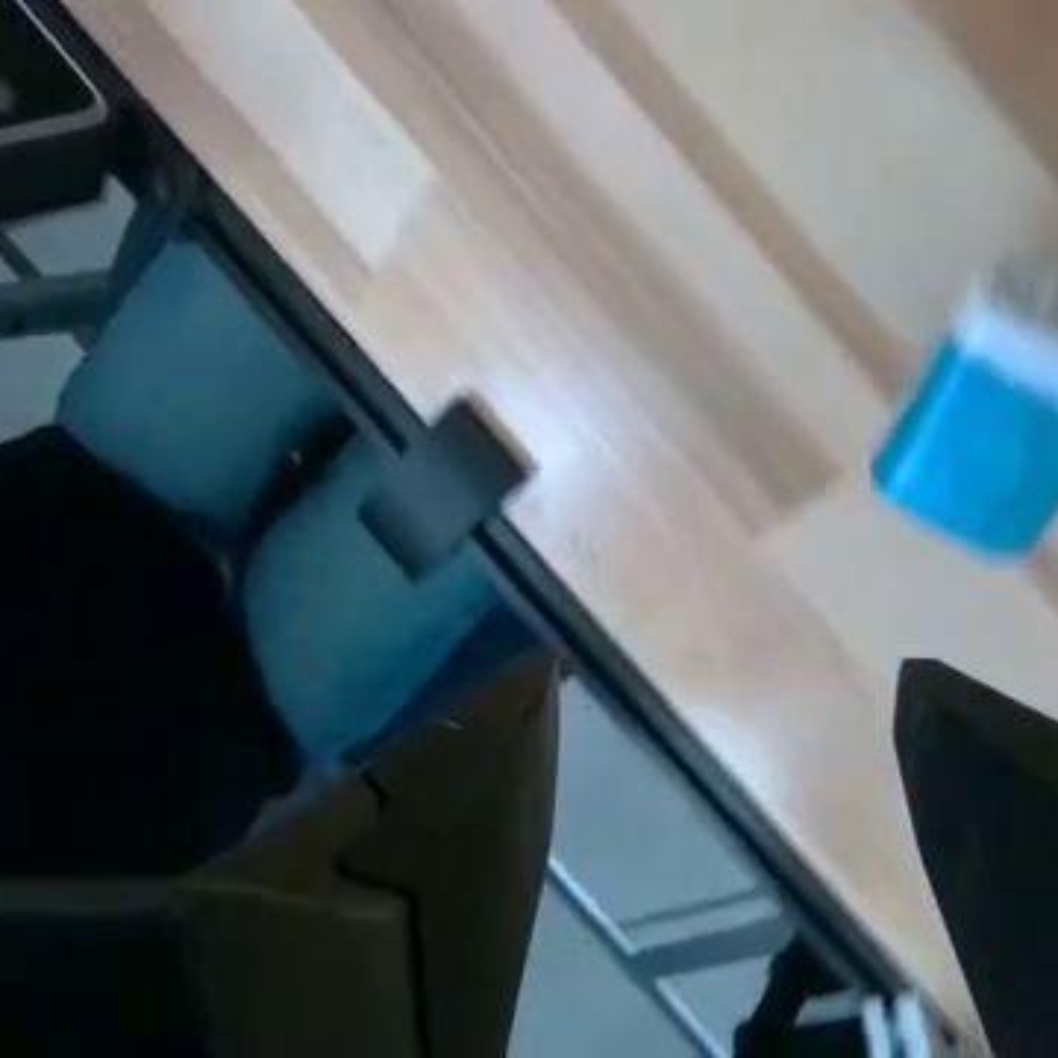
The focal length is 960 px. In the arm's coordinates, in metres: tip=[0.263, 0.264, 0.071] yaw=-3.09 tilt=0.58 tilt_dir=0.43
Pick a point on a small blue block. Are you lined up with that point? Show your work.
Small blue block: pixel (1012, 442)
Where the gripper would land: (876, 510)
Error right in the picture: about 0.017 m
Error up in the picture: about 0.015 m
Picture right, in the arm's axes = (cos(yaw), sin(yaw)) = (cos(-3.09), sin(-3.09)) = (-0.999, -0.052)
Picture up, in the arm's axes = (-sin(yaw), cos(yaw)) = (0.052, -0.999)
Move = error right * picture right + error up * picture up = 0.017 * (-0.999, -0.052) + 0.015 * (0.052, -0.999) = (-0.016, -0.016) m
Target = tip + move = (0.263, 0.264) + (-0.016, -0.016) = (0.247, 0.248) m
Distance to move = sqrt((-0.016)^2 + (-0.016)^2) = 0.023 m
Lined up (within 0.02 m)? 0.023 >= 0.02, so no
